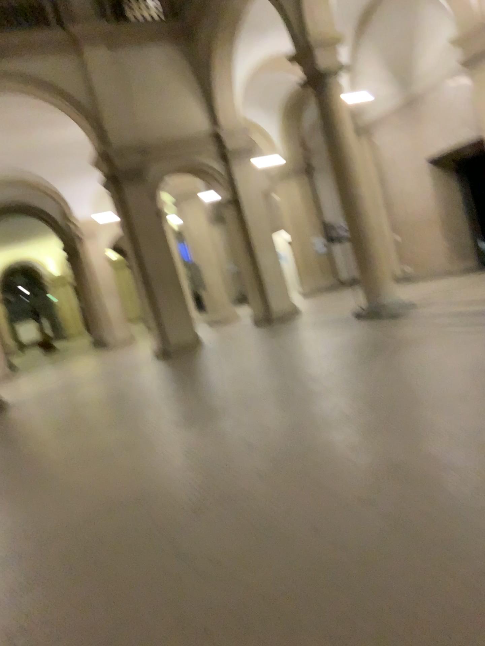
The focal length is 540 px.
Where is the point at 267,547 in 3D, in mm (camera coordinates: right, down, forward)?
(124, 1086, 2523)

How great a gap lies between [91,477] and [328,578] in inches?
97.8

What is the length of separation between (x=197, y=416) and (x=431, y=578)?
10.4 ft

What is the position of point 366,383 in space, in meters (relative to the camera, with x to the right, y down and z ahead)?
(1.06, 0.58, 4.59)

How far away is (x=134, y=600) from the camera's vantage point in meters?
2.40

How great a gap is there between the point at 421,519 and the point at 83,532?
1995 mm

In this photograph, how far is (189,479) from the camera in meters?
3.61

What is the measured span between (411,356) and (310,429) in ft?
5.14

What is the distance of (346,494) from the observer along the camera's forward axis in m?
2.82

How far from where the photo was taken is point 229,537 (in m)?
2.71

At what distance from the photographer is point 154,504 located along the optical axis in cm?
336

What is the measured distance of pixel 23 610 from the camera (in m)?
2.57

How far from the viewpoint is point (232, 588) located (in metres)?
2.29

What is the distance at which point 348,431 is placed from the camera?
144 inches

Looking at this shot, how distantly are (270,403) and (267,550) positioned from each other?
7.62ft

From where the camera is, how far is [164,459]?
410 centimetres

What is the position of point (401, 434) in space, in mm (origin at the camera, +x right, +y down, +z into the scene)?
(1005, 741, 3377)
